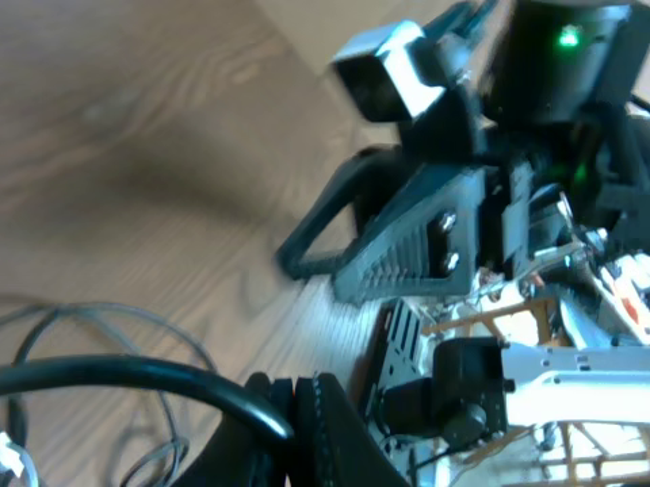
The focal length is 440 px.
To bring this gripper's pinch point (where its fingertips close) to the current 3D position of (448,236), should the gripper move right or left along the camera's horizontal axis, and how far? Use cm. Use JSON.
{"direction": "right", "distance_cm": 6.5}

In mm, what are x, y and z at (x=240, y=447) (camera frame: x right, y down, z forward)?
(-13, 30, 64)

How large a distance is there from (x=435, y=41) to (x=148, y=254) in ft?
1.009

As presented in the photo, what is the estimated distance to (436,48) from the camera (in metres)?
0.204

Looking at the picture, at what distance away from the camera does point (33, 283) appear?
311mm

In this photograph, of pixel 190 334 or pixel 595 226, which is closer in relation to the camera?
pixel 595 226

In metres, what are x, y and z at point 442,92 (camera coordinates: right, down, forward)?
(0.056, -0.072, 0.214)

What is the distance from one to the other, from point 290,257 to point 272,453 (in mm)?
152

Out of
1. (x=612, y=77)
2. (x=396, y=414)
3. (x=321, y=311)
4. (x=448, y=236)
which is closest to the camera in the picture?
(x=448, y=236)

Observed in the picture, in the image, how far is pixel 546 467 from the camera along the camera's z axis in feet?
8.865

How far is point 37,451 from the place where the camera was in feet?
0.874

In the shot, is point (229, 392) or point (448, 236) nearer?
point (229, 392)

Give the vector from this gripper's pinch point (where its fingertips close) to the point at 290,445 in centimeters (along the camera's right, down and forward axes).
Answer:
(0.2, -0.1, -2.4)

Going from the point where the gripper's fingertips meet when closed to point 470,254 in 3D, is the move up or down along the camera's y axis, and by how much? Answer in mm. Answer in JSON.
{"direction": "up", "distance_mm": 28}

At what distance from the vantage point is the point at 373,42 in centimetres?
20.3

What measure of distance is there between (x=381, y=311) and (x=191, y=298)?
321mm

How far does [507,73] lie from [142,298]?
320 mm

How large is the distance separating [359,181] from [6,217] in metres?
0.273

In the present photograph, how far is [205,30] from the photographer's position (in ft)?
2.184

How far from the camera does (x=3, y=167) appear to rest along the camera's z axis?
33.3cm

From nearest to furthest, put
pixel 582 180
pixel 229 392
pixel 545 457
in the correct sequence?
pixel 229 392 → pixel 582 180 → pixel 545 457

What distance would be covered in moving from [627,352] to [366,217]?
302 mm

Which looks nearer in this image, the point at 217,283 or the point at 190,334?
the point at 190,334

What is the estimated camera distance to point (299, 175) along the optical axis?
66.5 centimetres

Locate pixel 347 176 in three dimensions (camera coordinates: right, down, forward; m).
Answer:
(0.012, -0.036, 0.238)

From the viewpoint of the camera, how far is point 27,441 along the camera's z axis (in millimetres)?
265

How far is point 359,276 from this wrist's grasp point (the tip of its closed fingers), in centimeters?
10.2
